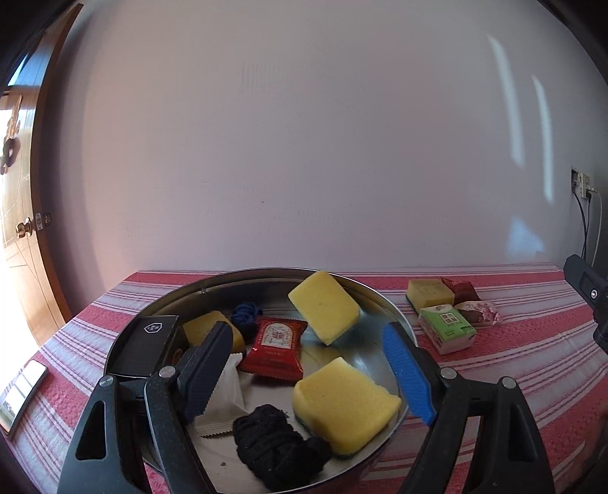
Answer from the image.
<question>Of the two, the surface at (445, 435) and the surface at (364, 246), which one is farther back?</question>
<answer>Probably the surface at (364, 246).</answer>
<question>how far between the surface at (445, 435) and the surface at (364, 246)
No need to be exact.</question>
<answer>Just about 16 inches.</answer>
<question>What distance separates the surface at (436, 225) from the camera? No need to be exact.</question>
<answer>Roughly 16 inches from the viewpoint.</answer>
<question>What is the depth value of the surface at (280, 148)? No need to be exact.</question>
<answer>The depth is 15 inches.</answer>
